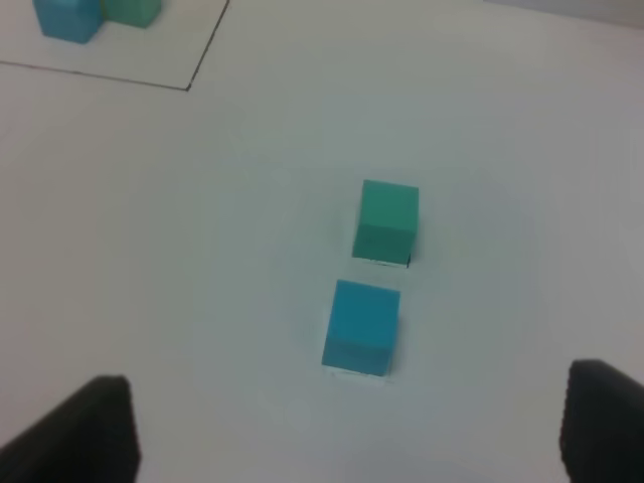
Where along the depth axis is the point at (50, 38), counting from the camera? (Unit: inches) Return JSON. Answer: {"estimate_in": 22.1}
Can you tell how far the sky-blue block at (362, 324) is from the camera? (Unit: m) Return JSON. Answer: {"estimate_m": 0.360}
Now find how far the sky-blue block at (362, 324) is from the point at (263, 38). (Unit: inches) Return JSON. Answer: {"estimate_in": 13.9}
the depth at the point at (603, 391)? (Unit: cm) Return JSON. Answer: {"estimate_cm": 10.4}
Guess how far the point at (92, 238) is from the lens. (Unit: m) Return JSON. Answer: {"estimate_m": 0.426}
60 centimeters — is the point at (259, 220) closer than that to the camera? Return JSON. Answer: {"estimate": true}
